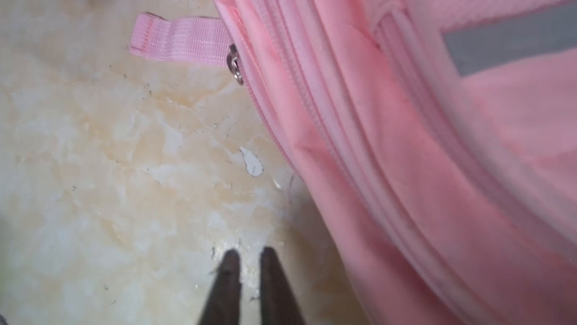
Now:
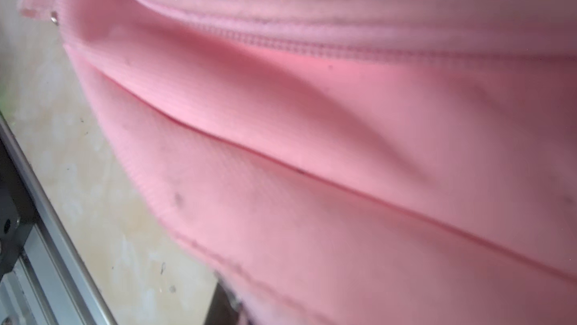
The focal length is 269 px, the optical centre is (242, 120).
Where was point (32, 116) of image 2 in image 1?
[31, 289]
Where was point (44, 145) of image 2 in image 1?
[52, 324]
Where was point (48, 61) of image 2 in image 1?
[49, 221]
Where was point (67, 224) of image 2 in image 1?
out of view
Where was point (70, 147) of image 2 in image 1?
[92, 322]
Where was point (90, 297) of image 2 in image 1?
out of view
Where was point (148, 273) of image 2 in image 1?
out of view
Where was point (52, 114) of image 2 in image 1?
[62, 284]
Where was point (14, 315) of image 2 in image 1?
out of view
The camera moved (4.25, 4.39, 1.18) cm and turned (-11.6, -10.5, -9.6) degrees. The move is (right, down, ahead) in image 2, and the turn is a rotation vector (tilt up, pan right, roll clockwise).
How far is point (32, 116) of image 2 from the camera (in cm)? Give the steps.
In image 1: (31, 289)
Lens distortion: small, but non-square pixels can throw off triangulation
Depth by eye ≈ 19.8 cm
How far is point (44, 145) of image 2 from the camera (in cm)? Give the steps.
In image 1: (52, 324)
Lens distortion: small, but non-square pixels can throw off triangulation
Depth by eye ≈ 18.8 cm
